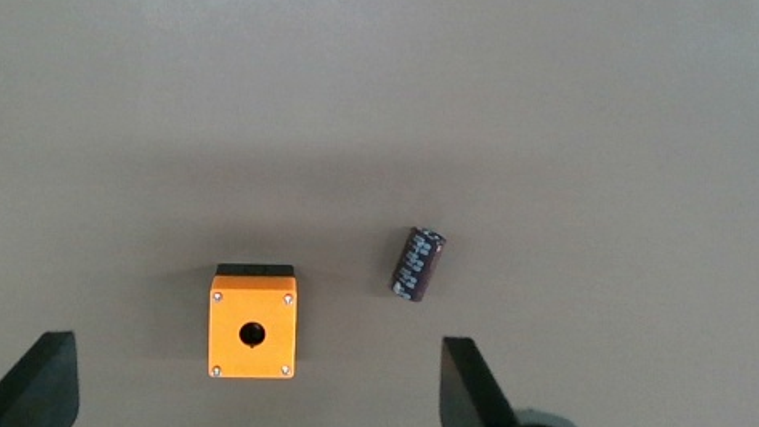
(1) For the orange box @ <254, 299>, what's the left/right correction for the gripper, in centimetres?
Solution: 2.9 centimetres left.
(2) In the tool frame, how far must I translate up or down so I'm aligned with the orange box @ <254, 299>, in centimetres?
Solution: 12.4 centimetres down.
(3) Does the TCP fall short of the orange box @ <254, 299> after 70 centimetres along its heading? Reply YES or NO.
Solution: NO.
